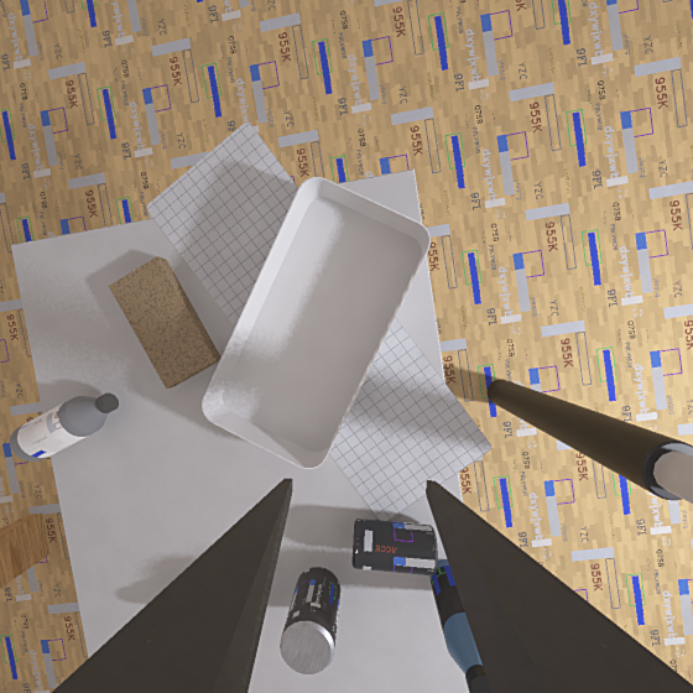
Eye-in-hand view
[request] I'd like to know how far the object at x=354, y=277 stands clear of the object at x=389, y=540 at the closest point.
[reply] 0.11 metres.
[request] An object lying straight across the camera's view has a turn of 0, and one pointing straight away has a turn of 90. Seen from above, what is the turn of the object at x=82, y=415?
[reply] 27°.
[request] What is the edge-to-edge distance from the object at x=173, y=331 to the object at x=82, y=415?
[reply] 0.08 metres.
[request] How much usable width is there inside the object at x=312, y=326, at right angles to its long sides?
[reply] 0.20 metres.
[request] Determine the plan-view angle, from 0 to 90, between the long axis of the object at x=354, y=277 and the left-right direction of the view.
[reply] 64°.
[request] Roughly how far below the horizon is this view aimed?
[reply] 86°.
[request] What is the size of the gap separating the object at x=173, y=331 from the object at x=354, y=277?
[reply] 0.02 metres.
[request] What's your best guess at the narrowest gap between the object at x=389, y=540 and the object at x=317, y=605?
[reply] 0.05 metres.
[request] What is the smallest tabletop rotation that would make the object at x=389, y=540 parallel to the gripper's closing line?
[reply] 2°.
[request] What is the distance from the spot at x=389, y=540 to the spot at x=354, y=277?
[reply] 0.40 metres.
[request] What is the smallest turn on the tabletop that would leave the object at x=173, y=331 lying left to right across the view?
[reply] 61°.
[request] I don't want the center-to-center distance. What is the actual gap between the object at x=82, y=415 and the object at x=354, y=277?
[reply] 0.16 metres.
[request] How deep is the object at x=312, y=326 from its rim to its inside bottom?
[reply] 0.06 metres.
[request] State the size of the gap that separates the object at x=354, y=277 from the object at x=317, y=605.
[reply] 0.19 metres.
